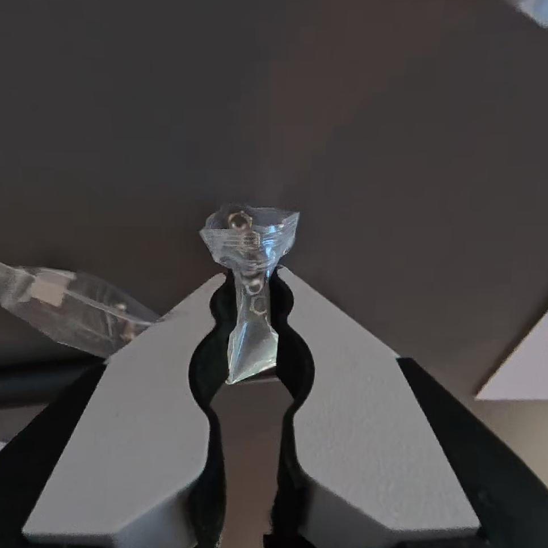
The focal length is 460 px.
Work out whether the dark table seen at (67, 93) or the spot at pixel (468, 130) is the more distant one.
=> The spot at pixel (468, 130)
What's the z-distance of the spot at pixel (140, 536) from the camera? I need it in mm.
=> ~61 mm
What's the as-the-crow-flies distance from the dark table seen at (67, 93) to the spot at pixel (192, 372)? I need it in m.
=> ~0.076 m
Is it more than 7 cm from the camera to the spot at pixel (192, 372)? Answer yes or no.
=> Yes
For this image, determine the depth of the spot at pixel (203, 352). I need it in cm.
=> ~9.8 cm
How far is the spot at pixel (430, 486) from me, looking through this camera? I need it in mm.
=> ~68 mm
